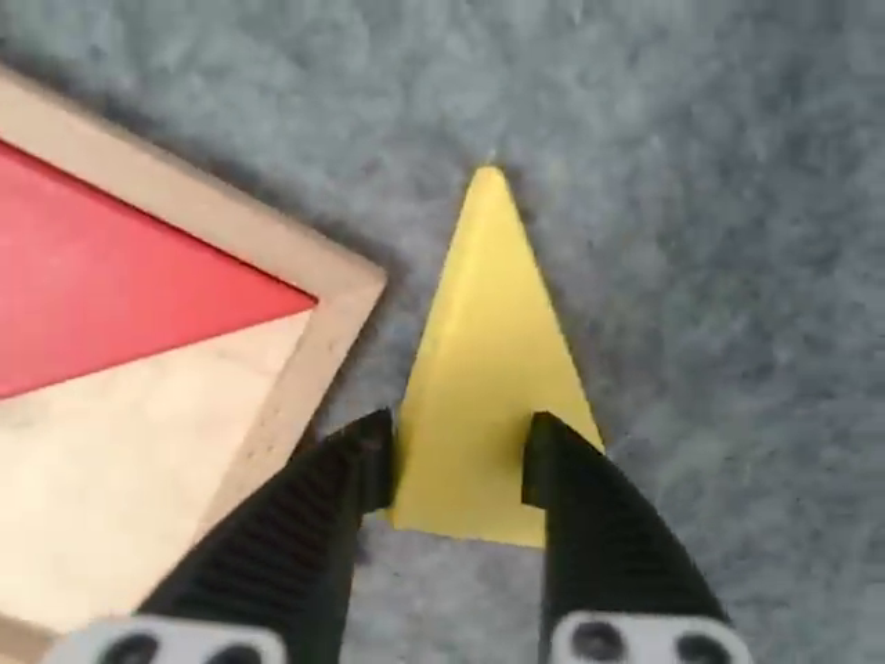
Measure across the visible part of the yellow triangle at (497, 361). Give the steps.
Real size ≈ 3.4 cm
Endpoints: (422, 340), (581, 386)
Size in pixels = √((581 - 422)² + (386 - 340)²) = 166 px
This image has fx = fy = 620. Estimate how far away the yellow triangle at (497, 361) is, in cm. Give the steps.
Depth = focal length · real size / size in pixels = 620 · 3.4 / 166 = 12.7 cm
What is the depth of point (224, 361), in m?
0.124
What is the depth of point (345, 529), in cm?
9.7
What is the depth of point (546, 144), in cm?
11.7
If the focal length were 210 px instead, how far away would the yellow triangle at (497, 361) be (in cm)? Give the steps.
Depth = focal length · real size / size in pixels = 210 · 3.4 / 166 = 4.3 cm
